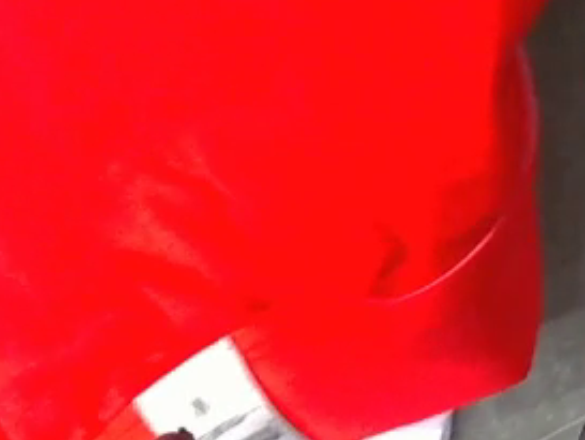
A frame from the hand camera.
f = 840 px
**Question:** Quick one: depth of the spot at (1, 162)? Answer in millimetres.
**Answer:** 185 mm

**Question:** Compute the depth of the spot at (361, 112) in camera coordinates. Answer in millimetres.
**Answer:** 129 mm

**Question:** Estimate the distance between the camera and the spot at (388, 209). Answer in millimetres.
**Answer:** 128 mm

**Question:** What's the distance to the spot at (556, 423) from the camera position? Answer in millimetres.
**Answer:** 162 mm

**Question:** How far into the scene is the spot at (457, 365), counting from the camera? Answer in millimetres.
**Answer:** 142 mm

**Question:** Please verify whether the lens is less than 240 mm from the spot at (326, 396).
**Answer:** Yes

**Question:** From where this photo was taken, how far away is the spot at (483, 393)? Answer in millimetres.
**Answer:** 147 mm

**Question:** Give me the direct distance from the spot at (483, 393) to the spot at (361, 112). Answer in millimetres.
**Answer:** 56 mm

